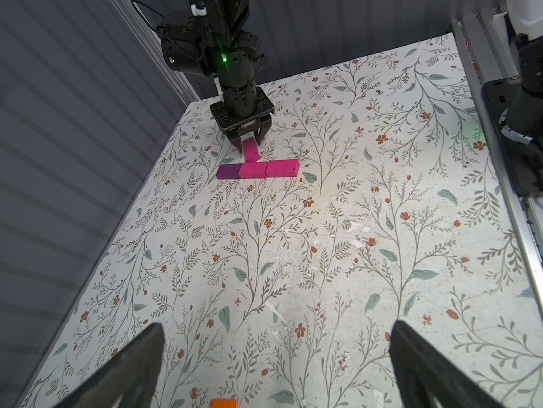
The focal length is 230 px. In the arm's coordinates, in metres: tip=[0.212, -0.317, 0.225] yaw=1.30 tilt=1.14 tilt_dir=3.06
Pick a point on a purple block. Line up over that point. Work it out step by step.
Purple block: at (228, 170)
Where the gripper would land: (347, 364)
Offset right in the picture ≈ -0.177 m
Offset up in the picture ≈ 0.315 m
Picture right, in the arm's axes = (cos(yaw), sin(yaw)) = (cos(1.30), sin(1.30)) = (0.267, 0.964)
Picture up, in the arm's axes = (-sin(yaw), cos(yaw)) = (-0.964, 0.267)
Move = offset right × picture right + offset up × picture up = -0.177 × (0.267, 0.964) + 0.315 × (-0.964, 0.267) = (-0.351, -0.087) m
Target = tip + move = (0.212, -0.317) + (-0.351, -0.087) = (-0.139, -0.404) m
Distance to move = √((-0.351)² + (-0.087)²) = 0.362 m
Lined up before moving (within 0.02 m)? 0.362 ≥ 0.02, so no
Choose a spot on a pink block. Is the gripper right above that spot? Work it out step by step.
Pink block: at (280, 167)
Where the gripper would land: (347, 364)
Offset right in the picture ≈ -0.064 m
Offset up in the picture ≈ 0.284 m
Picture right, in the arm's axes = (cos(yaw), sin(yaw)) = (cos(1.30), sin(1.30)) = (0.267, 0.964)
Picture up, in the arm's axes = (-sin(yaw), cos(yaw)) = (-0.964, 0.267)
Move = offset right × picture right + offset up × picture up = -0.064 × (0.267, 0.964) + 0.284 × (-0.964, 0.267) = (-0.291, 0.014) m
Target = tip + move = (0.212, -0.317) + (-0.291, 0.014) = (-0.079, -0.303) m
Distance to move = √((-0.291)² + 0.014²) = 0.291 m
Lined up (within 0.02 m)? 0.291 ≥ 0.02, so no
